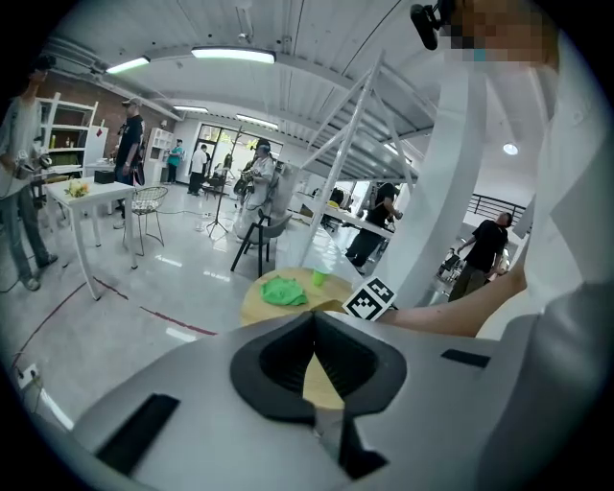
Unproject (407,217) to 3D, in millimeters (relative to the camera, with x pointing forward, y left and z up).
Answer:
(702, -539, 147)

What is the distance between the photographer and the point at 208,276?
4.477 feet

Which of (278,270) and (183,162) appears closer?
(278,270)

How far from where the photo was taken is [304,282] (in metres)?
0.627

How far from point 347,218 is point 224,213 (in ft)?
11.226

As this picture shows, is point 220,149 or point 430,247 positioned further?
point 220,149

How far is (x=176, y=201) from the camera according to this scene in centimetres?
271.0

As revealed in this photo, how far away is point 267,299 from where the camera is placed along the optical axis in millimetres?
452

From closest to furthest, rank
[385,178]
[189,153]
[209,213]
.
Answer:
[385,178] < [209,213] < [189,153]

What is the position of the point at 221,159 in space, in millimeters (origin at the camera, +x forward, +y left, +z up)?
(3780, 2764, 2657)

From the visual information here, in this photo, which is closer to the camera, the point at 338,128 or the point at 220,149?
the point at 338,128

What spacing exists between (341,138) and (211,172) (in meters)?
4.897

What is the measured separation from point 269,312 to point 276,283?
0.442 feet

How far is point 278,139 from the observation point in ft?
13.781

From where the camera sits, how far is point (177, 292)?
3.326 feet

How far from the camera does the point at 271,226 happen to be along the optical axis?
58.09 inches

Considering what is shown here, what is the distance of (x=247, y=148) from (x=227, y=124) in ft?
3.482

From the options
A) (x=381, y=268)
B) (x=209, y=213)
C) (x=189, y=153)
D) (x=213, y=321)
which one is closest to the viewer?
(x=381, y=268)

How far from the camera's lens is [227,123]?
3.402 metres

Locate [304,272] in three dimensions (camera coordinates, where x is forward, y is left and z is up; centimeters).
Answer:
(70.7, 2.2, -14.4)

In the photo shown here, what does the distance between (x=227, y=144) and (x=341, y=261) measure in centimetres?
492.8

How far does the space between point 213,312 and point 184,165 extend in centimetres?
540.4

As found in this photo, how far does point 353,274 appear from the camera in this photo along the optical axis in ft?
3.603
